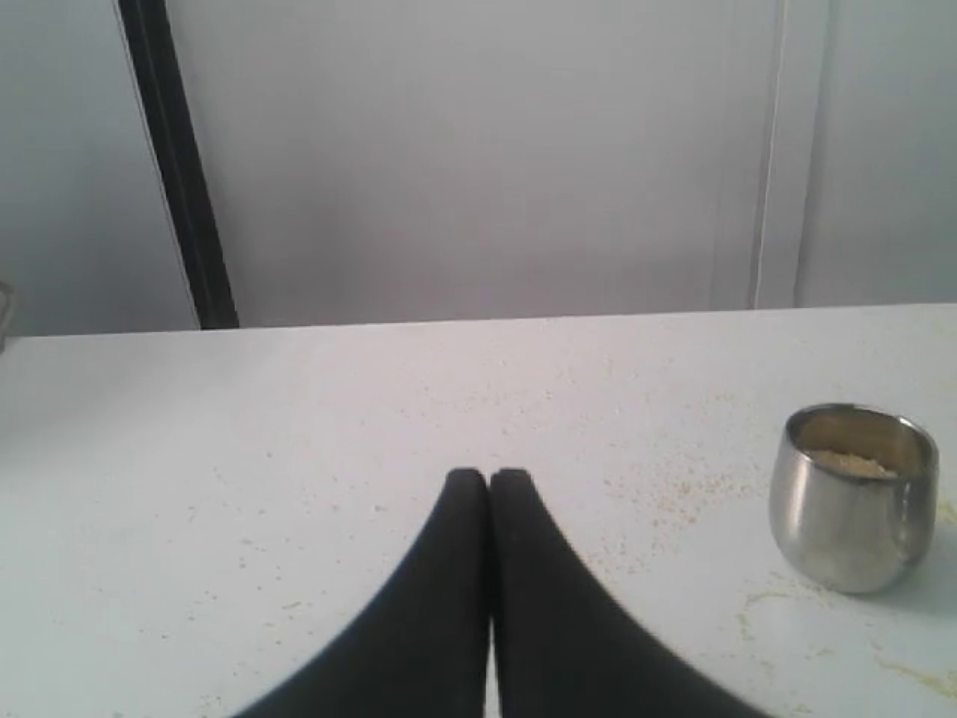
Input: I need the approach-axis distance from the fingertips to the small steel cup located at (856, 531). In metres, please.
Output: 0.187
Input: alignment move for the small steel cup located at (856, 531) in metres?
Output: right 0.173 and down 0.137
